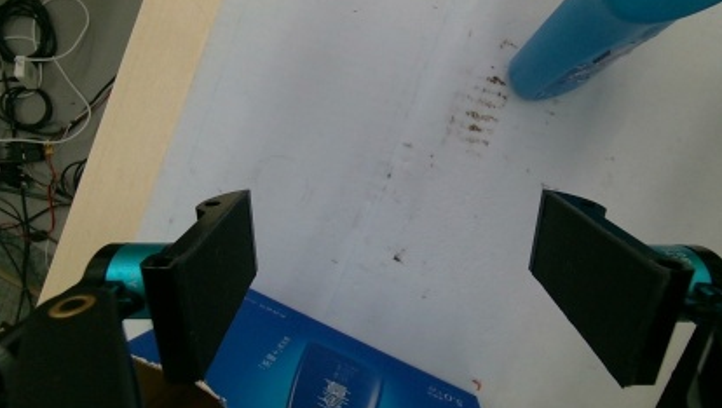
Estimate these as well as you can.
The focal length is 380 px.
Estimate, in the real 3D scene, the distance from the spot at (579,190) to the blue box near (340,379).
Approximately 255 millimeters
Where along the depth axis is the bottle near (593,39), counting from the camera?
Approximately 212 millimeters
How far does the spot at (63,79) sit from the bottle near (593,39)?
Approximately 1464 millimeters
